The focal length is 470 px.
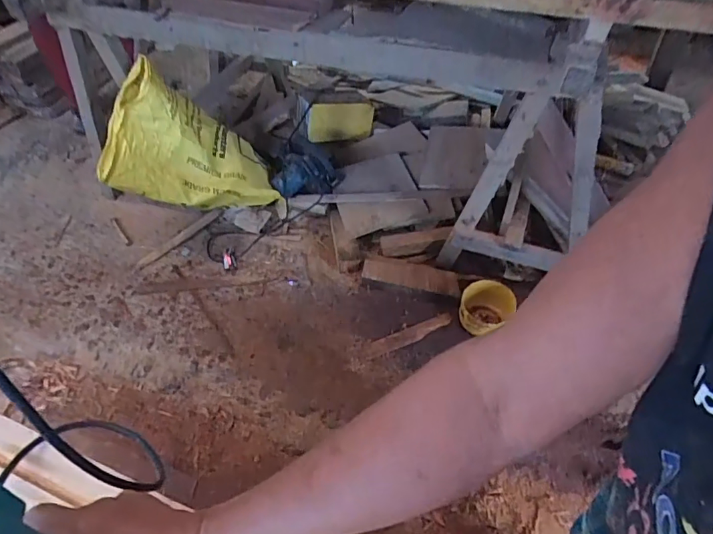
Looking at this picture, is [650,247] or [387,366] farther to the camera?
[387,366]

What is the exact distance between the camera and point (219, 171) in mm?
1557

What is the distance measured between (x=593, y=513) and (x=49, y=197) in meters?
2.06

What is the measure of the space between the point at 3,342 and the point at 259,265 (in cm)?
79.6

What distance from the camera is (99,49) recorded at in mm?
1372

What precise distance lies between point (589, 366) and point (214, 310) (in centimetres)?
135.5

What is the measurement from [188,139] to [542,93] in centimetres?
103.3

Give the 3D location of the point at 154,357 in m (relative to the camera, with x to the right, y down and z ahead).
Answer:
(-0.597, 0.267, 1.391)

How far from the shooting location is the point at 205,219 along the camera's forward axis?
1.75 metres

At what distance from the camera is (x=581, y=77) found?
971 mm

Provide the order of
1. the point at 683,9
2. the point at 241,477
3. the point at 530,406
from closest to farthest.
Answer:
the point at 530,406
the point at 683,9
the point at 241,477

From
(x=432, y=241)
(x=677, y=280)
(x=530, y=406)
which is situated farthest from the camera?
(x=432, y=241)

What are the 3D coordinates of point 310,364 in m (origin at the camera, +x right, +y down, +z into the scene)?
(-0.132, 0.280, 1.352)

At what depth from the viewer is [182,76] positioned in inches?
89.31

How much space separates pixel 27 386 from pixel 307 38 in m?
1.25

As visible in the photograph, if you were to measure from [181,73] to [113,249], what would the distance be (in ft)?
3.49

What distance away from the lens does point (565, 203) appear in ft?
4.95

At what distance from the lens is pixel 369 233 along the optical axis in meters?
1.64

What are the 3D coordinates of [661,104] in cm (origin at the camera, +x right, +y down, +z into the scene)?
(129.9, -69.4, 201.3)

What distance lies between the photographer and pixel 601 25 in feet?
2.92

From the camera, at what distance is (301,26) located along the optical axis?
126.0 centimetres

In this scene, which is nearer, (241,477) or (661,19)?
(661,19)

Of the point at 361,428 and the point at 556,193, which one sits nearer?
the point at 361,428
